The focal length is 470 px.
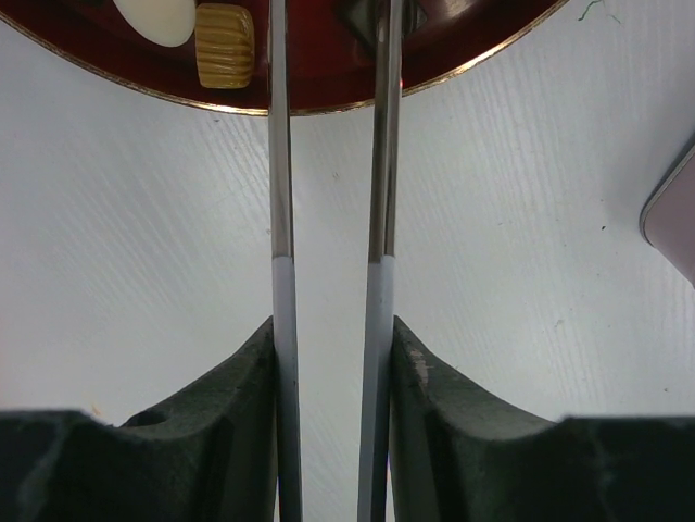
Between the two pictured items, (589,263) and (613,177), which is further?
(589,263)

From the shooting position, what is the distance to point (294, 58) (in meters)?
0.188

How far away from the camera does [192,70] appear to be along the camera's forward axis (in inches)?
7.13

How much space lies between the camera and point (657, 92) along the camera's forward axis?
0.682 feet

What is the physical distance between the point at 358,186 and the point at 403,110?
0.130ft

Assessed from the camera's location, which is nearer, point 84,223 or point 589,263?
point 84,223

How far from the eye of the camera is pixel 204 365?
0.272 metres

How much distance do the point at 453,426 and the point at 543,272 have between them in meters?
0.210

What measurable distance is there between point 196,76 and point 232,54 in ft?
0.071

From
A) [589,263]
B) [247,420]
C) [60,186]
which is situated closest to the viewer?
[247,420]

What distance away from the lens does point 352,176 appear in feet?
0.722

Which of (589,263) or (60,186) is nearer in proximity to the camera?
(60,186)

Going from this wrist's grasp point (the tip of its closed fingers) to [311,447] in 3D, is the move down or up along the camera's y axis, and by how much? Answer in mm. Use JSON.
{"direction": "down", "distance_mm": 104}

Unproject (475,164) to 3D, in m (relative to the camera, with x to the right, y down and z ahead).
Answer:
(0.059, -0.045, 0.220)

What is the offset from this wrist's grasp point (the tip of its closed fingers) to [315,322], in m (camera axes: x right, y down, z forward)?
(-0.014, 0.015, 0.111)

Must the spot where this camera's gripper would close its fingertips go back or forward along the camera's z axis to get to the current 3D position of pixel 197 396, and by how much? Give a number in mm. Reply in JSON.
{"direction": "back", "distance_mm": 66}

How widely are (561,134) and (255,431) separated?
0.640 ft

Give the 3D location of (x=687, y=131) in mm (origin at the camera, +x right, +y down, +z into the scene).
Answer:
(157, -60, 217)

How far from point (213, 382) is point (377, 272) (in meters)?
0.046

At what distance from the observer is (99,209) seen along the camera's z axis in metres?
0.222

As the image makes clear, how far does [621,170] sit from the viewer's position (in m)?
0.225

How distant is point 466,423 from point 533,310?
21.6cm

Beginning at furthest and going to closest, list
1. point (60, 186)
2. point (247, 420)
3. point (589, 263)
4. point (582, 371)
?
point (582, 371), point (589, 263), point (60, 186), point (247, 420)

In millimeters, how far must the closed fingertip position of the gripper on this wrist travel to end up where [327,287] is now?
100

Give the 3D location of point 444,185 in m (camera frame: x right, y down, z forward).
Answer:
(0.046, -0.036, 0.224)

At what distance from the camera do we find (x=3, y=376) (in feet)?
0.881

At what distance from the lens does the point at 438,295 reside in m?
0.255
